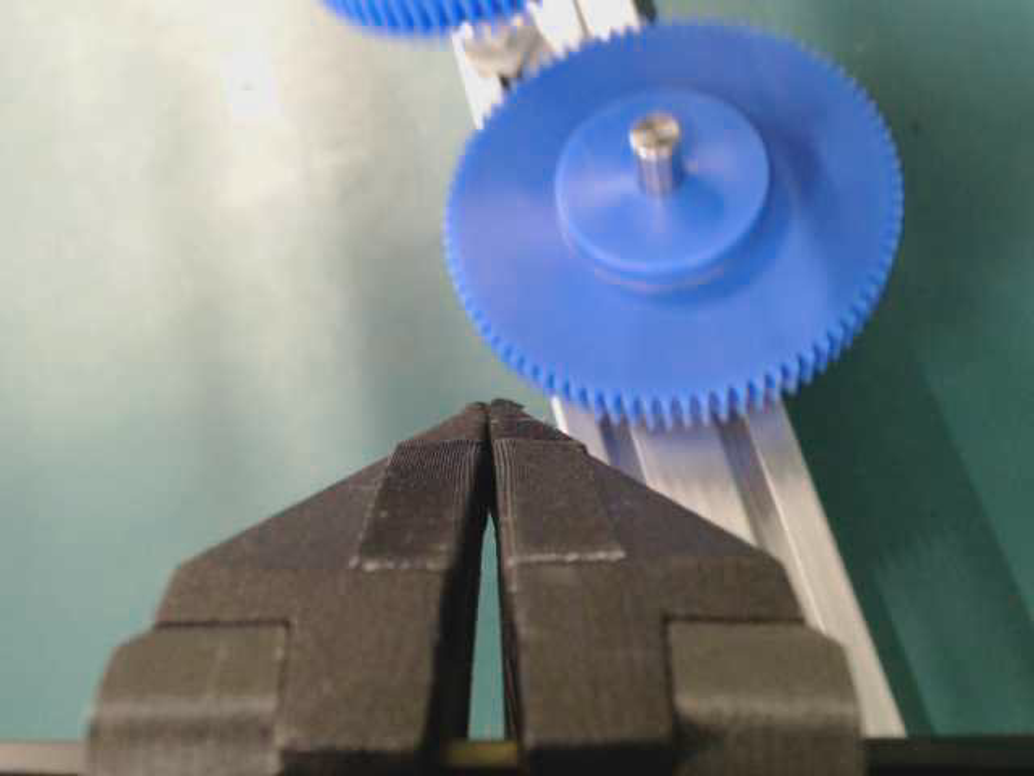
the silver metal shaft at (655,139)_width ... 1 cm
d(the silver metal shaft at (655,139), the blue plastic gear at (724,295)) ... 4 cm
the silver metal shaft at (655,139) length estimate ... 2 cm
